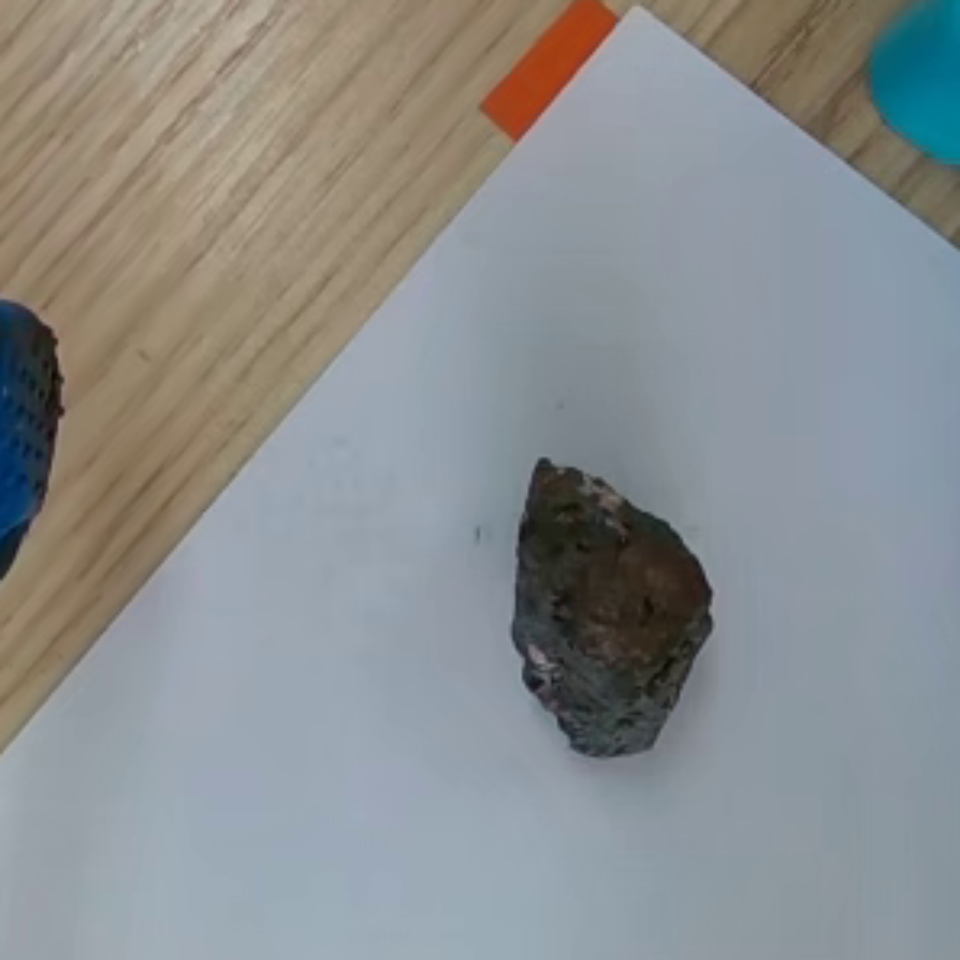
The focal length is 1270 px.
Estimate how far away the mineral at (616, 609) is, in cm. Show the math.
Physical size ≈ 1.9 cm
Endpoints: (513, 604), (710, 614)
Size in the image = √((710 - 513)² + (614 - 604)²) = 197 px
Distance = focal length × physical size / size in the image = 1270 × 1.9 / 197 = 12.2 cm
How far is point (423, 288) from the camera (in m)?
0.142
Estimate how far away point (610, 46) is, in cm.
14.6
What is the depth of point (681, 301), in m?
0.141
